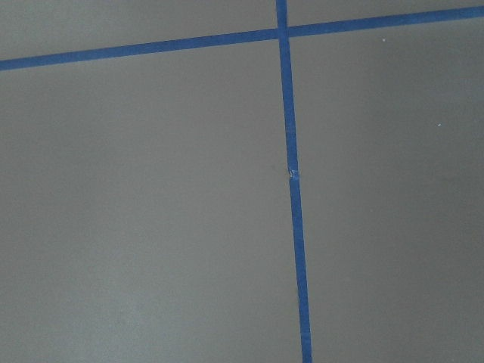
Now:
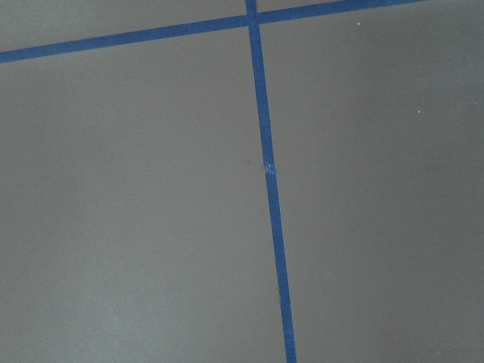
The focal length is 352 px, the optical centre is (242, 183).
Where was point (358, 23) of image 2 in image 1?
[383, 40]
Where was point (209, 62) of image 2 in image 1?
[239, 71]
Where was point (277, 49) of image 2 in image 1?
[305, 61]
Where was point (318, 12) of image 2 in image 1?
[345, 28]
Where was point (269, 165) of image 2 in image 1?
[293, 171]
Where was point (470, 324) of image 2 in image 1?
[482, 332]
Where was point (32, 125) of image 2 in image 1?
[68, 125]
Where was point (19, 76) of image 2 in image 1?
[59, 78]
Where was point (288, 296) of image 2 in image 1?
[306, 297]
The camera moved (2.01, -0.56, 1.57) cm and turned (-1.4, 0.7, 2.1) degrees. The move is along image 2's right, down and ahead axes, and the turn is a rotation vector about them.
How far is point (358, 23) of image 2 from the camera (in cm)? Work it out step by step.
Same point in image 1: (383, 40)
Lens distortion: small
Corrected for the turn = (383, 40) rotated by (1.4, -0.7, -2.1) degrees = (374, 26)
Shift in x = 374 - 358 = 16 px
Pixels from centre = 374 - 242 = 132 px
Depth = (focal length * move right - pixels from centre * move ahead) / shift = (352 * 2.01 - 132 * 1.57) / 16 = (707.52 - 207.24) / 16 = 500.28 / 16 = 31.3 cm
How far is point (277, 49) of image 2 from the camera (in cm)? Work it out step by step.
Same point in image 1: (305, 61)
Lens distortion: small
Corrected for the turn = (305, 61) rotated by (1.4, -0.7, -2.1) degrees = (296, 49)
Shift in x = 296 - 277 = 19 px
Pixels from centre = 296 - 242 = 54 px
Depth = (focal length * move right - pixels from centre * move ahead) / shift = (352 * 2.01 - 54 * 1.57) / 19 = (707.52 - 84.78) / 19 = 622.74 / 19 = 32.8 cm
